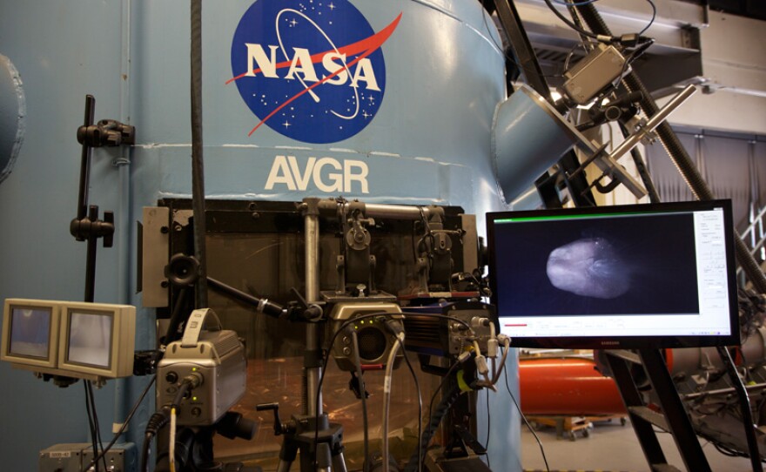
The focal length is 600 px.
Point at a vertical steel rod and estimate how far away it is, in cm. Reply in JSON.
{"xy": [311, 299], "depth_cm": 122.2}
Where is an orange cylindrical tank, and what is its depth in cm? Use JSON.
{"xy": [567, 387], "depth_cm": 306.1}
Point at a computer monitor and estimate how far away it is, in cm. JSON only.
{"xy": [615, 275], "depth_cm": 142.1}
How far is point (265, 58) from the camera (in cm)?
137.4
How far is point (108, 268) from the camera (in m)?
1.314
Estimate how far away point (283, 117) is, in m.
1.379
